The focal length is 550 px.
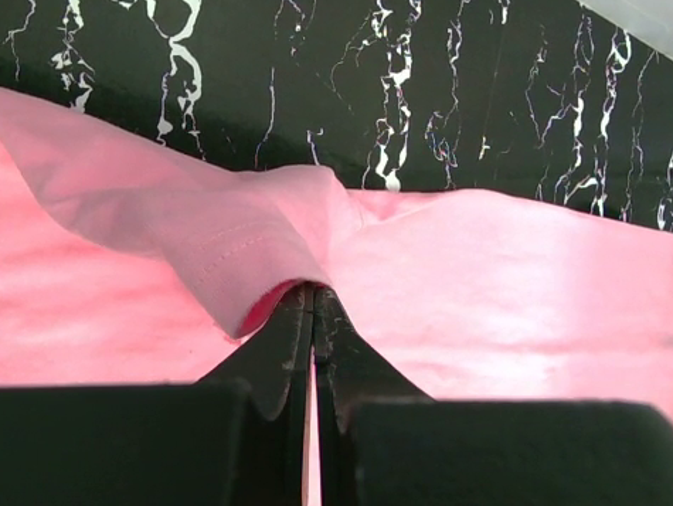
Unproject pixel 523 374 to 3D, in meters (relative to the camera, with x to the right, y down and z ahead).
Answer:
(0.138, 0.090, 0.416)

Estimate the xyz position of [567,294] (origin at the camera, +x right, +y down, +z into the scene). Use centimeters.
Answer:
(17.9, 3.1, 43.3)

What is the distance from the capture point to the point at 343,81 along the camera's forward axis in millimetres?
315

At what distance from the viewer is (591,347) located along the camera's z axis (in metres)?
0.455

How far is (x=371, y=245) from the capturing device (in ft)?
1.096

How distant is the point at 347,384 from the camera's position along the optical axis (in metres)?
0.083

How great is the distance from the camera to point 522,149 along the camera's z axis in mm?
394

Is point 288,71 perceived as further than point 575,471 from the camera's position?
Yes

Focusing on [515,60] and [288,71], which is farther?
[515,60]

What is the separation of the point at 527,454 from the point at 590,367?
47.4 centimetres

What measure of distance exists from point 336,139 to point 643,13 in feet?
0.913

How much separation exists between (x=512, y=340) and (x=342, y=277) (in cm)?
15.6

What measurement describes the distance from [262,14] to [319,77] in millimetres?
45

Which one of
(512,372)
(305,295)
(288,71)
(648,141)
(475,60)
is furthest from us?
(648,141)

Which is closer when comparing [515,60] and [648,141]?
[515,60]

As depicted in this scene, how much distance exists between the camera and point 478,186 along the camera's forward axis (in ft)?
1.234

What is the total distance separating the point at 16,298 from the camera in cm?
23.9

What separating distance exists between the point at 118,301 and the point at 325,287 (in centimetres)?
15.6

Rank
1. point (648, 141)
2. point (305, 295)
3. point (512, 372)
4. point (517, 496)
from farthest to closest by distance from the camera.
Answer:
point (648, 141), point (512, 372), point (305, 295), point (517, 496)

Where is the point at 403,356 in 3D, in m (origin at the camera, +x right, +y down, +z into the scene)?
(0.042, 0.065, 0.356)

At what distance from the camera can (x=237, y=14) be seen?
0.915 feet

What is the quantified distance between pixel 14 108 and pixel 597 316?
43.2 centimetres

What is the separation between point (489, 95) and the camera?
0.373 metres
